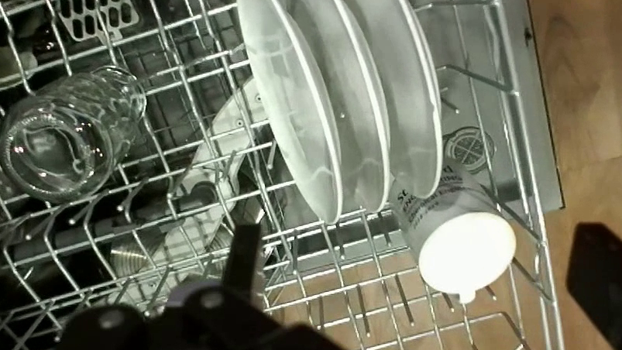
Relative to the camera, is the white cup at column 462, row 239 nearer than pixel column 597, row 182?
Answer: Yes.
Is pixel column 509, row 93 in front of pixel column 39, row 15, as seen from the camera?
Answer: Yes.
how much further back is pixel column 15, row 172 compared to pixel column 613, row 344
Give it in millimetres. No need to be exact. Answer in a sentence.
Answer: Along the optical axis, pixel column 15, row 172 is offset behind pixel column 613, row 344 by 247 millimeters.
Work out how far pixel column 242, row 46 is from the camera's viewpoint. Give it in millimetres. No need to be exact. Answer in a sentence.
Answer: The range from the camera to pixel column 242, row 46 is 521 millimeters.
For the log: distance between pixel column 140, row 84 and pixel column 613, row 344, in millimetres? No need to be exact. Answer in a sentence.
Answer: The distance of pixel column 140, row 84 from pixel column 613, row 344 is about 463 millimeters.
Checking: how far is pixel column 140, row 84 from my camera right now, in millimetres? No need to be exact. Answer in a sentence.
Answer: From where the picture was taken, pixel column 140, row 84 is about 520 millimeters away.
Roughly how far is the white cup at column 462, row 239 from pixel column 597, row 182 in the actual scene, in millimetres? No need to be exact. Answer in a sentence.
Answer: The distance separating the white cup at column 462, row 239 and pixel column 597, row 182 is roughly 879 millimeters.
